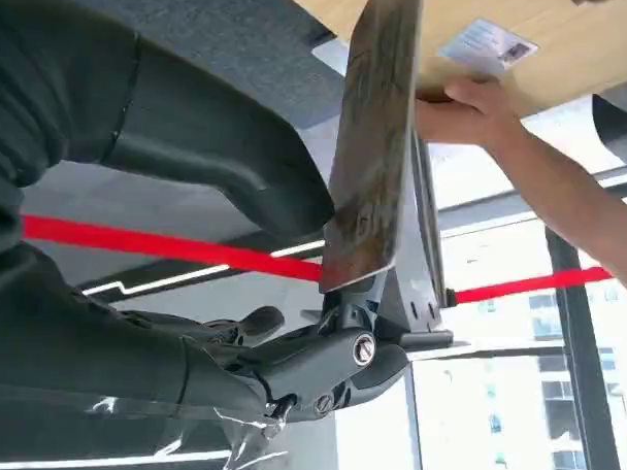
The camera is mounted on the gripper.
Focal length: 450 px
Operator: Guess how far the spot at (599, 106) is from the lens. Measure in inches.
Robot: Approximately 28.7 in.
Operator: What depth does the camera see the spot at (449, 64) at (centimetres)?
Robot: I'd say 44.4 cm.
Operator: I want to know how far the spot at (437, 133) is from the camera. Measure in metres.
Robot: 0.510 m from the camera.
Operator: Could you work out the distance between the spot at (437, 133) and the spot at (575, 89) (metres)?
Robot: Somewhere around 0.165 m.
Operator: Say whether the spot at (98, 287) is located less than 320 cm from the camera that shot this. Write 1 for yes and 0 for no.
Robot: 0
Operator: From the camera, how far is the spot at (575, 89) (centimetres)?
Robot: The spot at (575, 89) sits about 49.7 cm away.
